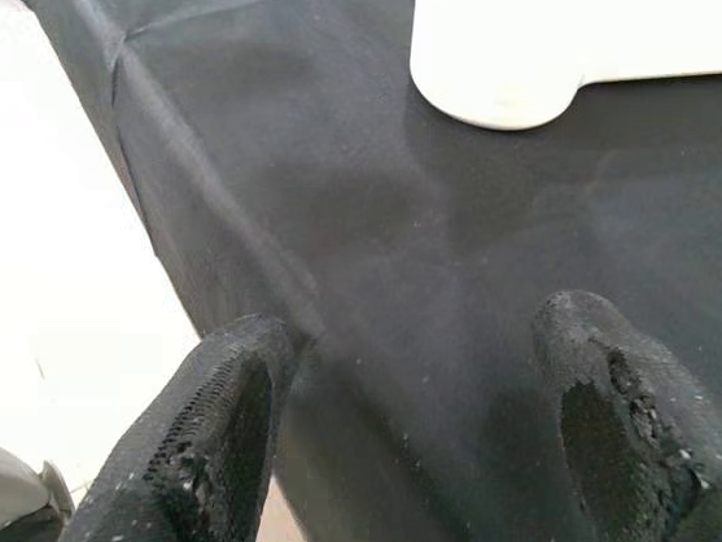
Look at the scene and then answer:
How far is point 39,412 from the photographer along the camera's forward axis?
2.550ft

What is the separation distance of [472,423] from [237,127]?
13.6 cm

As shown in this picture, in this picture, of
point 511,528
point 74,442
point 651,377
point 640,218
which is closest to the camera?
point 651,377

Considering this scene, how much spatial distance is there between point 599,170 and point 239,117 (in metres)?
0.137

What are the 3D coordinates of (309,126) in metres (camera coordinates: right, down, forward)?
(-0.020, -0.055, 0.199)

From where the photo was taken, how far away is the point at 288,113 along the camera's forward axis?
20.3 centimetres

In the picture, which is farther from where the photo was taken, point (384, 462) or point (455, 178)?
point (455, 178)

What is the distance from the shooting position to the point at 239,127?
0.649 ft

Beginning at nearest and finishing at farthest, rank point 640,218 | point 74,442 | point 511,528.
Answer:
point 511,528
point 640,218
point 74,442

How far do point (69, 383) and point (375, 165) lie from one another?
79.6 cm

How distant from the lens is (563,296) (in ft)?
0.323

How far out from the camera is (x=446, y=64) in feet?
0.613

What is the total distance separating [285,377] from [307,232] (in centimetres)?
7.6

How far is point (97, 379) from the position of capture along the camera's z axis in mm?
812

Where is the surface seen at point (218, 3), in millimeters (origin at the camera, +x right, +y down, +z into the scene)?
(-68, -127, 246)

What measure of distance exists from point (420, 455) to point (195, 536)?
75mm

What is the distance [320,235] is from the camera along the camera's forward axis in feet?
0.550

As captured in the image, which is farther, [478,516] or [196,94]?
[196,94]

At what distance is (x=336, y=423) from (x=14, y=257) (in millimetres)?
985

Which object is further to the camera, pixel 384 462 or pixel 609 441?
pixel 384 462

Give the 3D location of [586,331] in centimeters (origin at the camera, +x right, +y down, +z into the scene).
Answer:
(3.5, 0.9, 8.1)

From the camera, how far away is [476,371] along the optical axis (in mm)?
141

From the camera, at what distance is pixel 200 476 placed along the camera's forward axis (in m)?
0.063
